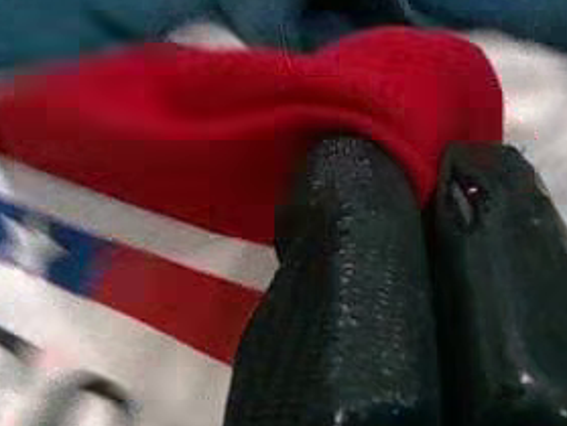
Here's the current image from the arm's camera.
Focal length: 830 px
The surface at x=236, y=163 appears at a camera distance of 11.1 cm.
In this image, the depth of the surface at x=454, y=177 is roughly 8.1 cm.
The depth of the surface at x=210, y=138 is 11.0 cm.
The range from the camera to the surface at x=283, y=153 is 9.9 cm.
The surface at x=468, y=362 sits 6.3 cm from the camera.
